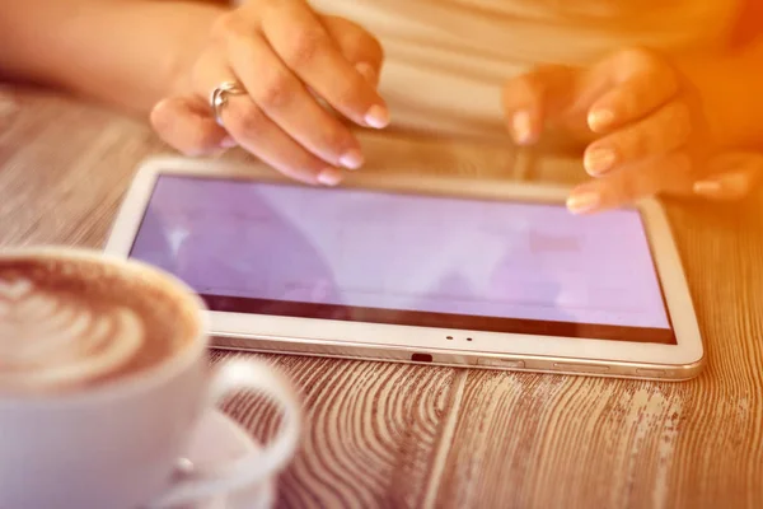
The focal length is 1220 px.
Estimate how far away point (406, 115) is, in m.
0.682
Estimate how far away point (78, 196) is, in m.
0.541
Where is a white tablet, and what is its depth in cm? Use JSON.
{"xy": [416, 271], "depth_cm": 49.7}
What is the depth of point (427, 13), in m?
0.674
